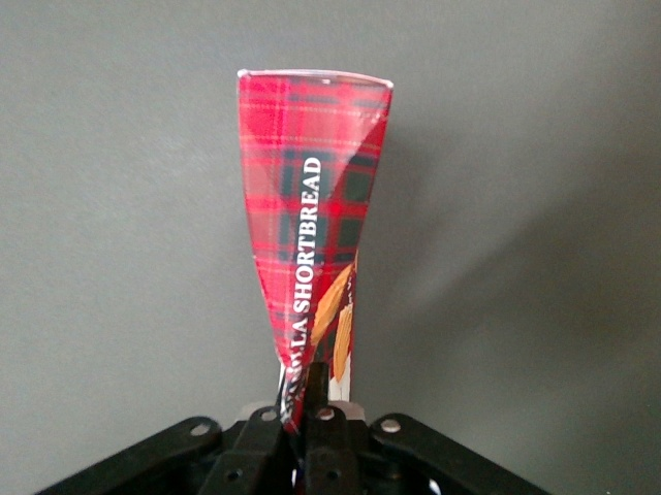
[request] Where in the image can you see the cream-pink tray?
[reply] This photo doesn't show any cream-pink tray.
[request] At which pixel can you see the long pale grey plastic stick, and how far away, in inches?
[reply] No long pale grey plastic stick in view, so I can't say.
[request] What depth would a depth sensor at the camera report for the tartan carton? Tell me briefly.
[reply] Close to 4.0 inches.
